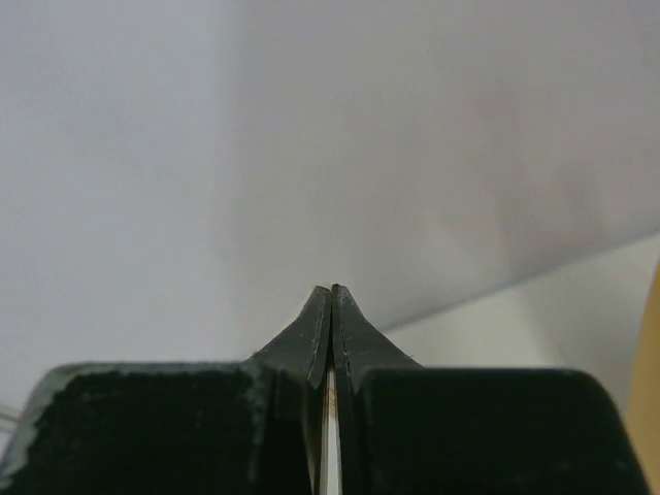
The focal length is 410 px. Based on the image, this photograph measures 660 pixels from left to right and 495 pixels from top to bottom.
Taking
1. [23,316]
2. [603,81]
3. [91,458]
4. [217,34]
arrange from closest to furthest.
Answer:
[91,458] < [217,34] < [603,81] < [23,316]

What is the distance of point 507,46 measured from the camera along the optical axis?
30.0 cm

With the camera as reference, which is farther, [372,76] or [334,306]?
[372,76]

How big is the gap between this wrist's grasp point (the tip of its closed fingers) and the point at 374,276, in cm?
33.3

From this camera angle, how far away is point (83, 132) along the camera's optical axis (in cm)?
32.9

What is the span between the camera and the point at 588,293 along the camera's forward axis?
1.567 ft

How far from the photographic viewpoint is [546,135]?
0.36 meters

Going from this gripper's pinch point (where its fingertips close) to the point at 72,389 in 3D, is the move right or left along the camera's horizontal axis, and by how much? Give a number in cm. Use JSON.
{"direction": "left", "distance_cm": 2.1}

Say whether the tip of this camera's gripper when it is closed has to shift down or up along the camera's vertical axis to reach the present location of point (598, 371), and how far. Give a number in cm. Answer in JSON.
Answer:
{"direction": "down", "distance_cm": 11.9}

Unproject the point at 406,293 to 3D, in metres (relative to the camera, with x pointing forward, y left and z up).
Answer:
(0.506, -0.091, -0.062)

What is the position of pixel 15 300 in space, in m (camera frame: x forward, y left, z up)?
(0.477, 0.382, -0.069)

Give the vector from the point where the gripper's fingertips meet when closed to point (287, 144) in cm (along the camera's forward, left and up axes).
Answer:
(19.8, 3.9, 10.2)

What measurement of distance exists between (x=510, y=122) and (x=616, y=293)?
0.871ft

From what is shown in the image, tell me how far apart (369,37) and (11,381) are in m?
0.72

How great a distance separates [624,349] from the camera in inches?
16.56

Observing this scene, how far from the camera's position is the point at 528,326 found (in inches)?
19.26

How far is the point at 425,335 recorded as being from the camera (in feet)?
1.81

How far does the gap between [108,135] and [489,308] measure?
471mm

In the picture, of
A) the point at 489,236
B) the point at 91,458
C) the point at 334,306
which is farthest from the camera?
the point at 489,236

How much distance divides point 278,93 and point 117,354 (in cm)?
46.0

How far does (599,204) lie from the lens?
0.42 metres

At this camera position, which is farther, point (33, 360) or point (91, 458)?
point (33, 360)

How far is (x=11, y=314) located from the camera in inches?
19.49

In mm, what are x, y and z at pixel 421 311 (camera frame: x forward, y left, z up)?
(539, -116, -90)

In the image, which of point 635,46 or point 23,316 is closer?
point 635,46

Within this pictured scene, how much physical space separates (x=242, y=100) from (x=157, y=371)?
0.31m

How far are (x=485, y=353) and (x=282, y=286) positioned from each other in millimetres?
262
